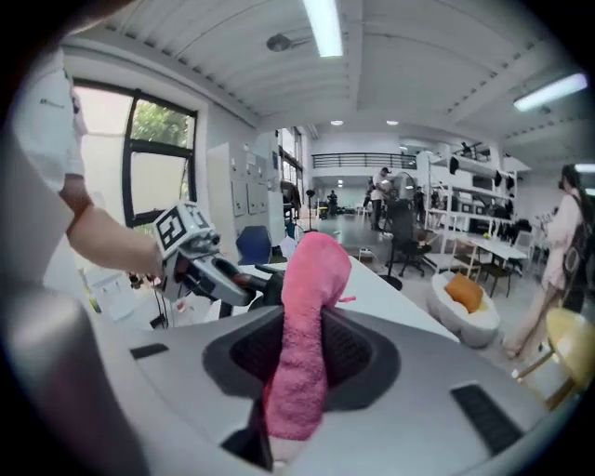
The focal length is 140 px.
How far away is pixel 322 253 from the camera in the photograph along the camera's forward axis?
0.355 ft

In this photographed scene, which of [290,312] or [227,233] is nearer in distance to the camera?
[290,312]

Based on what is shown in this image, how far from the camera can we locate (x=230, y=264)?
24.6cm

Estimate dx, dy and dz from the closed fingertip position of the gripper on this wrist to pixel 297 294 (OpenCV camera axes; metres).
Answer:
(0.003, -0.012, -0.013)

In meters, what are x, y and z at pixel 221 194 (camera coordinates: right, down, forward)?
(-1.003, -0.510, 1.548)

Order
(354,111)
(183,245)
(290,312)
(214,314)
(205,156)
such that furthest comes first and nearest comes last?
(354,111)
(205,156)
(214,314)
(183,245)
(290,312)

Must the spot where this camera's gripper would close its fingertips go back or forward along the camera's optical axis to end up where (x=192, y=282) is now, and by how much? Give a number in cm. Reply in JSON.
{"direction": "forward", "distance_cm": 8.2}

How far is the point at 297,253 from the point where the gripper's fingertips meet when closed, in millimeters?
40

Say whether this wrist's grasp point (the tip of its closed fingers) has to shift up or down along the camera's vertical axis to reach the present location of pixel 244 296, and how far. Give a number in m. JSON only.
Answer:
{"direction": "down", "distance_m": 0.037}

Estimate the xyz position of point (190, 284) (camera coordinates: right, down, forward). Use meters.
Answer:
(-0.189, 0.082, 0.190)

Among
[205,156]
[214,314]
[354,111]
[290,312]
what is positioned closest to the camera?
[290,312]

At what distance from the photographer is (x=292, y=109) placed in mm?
2113

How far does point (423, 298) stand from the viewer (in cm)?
132.1

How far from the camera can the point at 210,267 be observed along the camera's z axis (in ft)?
0.618

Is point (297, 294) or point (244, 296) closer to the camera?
point (297, 294)

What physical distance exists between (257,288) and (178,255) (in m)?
0.130

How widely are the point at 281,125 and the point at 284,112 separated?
27.3 centimetres

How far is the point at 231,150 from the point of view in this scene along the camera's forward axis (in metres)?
1.431

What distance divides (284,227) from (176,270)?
9.035 ft

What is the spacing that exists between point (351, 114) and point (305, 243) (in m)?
2.879

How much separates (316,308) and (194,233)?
198 mm

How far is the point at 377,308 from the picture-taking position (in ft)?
1.343

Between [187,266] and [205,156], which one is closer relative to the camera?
[187,266]

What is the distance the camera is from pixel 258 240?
1603mm

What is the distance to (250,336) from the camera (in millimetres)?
65

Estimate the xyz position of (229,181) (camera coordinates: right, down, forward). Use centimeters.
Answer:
(-87.1, -64.1, 147.8)

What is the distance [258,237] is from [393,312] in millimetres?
1496
